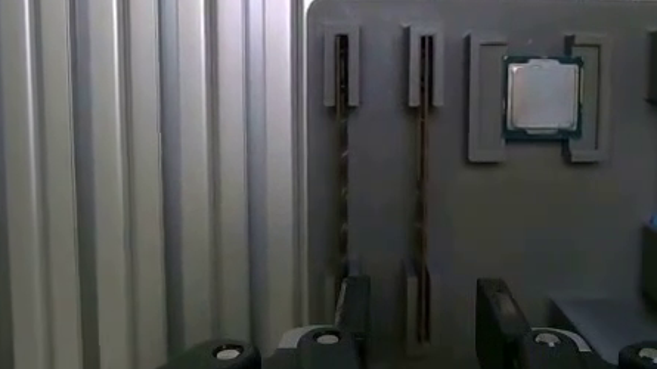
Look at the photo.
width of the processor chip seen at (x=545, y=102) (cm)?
3.4cm.
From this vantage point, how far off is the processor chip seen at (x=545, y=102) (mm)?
260mm.
